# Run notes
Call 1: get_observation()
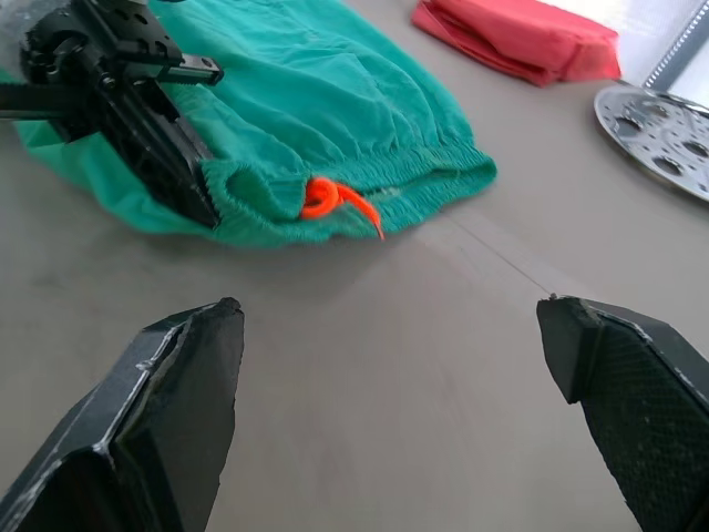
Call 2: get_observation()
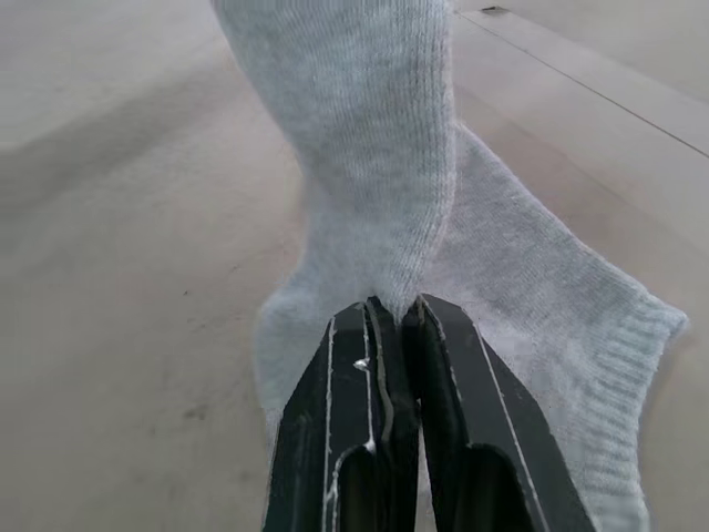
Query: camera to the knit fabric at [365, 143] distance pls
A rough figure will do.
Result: 4 inches.
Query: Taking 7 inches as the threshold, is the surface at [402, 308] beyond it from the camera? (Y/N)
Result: N.
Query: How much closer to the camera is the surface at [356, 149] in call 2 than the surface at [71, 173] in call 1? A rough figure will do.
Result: 4 inches.
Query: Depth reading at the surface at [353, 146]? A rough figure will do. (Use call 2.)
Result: 4 inches.
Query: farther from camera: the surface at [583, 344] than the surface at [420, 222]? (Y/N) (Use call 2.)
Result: Y.
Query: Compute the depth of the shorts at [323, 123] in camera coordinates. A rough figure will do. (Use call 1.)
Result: 10 inches.
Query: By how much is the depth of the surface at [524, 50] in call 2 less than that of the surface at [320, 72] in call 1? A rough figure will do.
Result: 3 inches.
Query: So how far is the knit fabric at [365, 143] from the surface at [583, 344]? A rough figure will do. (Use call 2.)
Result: 3 inches.
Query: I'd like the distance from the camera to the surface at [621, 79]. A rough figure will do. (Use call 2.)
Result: 7 inches.
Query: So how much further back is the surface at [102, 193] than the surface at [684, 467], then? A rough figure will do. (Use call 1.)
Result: 5 inches.
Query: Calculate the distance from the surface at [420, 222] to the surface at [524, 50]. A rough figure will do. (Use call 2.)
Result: 7 inches.
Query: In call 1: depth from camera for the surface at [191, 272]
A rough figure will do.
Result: 8 inches.
